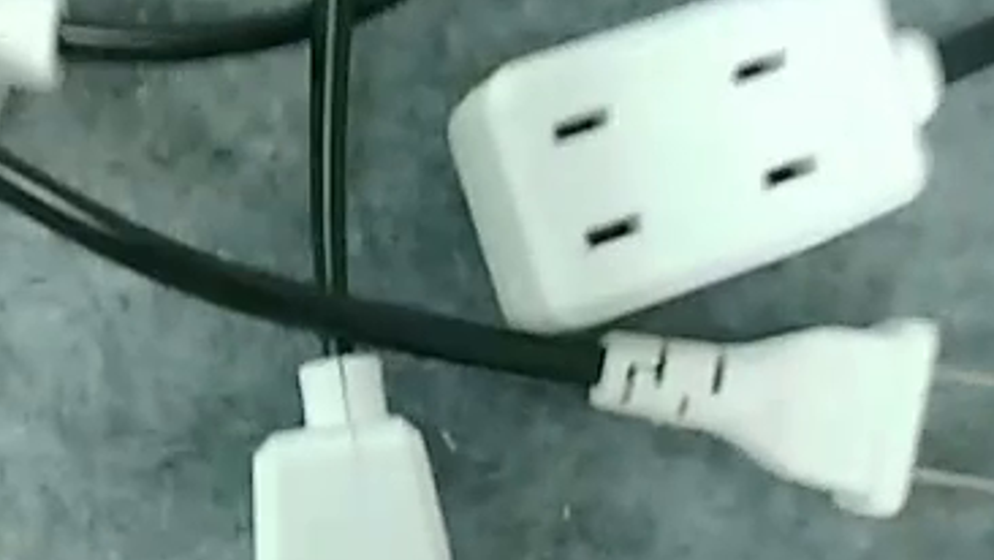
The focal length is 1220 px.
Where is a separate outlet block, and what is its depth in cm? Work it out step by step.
Position in the image: (653, 159)
Edge pixels: (476, 219), (937, 66)
Size in the image = √((937 − 476)² + (219 − 66)²) = 486 px
Actual size ≈ 5.5 cm
Depth = focal length × actual size ÷ size in the image = 1220 × 5.5 ÷ 486 = 13.8 cm
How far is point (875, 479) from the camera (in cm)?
14.7
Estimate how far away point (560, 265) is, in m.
0.137
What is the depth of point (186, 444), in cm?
15.6
